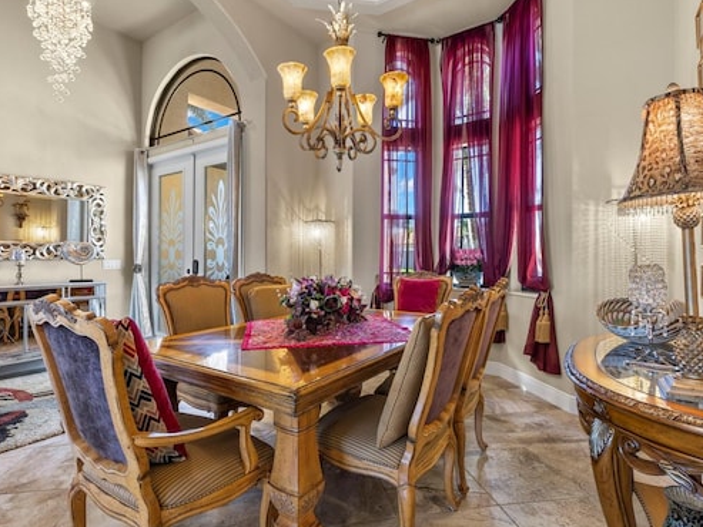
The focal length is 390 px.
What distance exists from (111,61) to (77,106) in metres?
0.82

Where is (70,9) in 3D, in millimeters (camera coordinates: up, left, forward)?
(2177, 2415, 3306)

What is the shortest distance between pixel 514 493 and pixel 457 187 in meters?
3.02

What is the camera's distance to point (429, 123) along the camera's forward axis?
4.40 metres

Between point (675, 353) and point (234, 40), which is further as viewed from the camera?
point (234, 40)

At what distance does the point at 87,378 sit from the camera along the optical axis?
3.67ft

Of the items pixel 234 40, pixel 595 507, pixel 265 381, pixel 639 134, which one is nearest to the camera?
pixel 265 381

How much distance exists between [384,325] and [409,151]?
2578 millimetres

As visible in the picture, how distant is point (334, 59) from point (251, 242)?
7.47 ft

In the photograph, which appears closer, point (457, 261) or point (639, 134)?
point (639, 134)

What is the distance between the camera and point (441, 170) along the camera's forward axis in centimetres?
446

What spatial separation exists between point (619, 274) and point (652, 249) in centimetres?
26

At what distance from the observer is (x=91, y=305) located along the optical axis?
4.20 metres

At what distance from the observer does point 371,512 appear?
1836 mm

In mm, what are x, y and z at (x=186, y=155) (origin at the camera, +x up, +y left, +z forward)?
(1367, 2122, 4935)

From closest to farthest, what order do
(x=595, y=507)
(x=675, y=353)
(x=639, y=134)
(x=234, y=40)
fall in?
1. (x=675, y=353)
2. (x=595, y=507)
3. (x=639, y=134)
4. (x=234, y=40)

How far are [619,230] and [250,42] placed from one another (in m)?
3.70

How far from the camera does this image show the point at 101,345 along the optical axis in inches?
40.5

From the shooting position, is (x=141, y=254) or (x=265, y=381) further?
(x=141, y=254)

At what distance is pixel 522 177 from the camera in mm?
3668

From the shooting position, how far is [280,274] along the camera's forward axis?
14.1ft

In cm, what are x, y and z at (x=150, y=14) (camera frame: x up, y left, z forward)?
(301, 245, 471)

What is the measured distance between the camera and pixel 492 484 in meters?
2.08
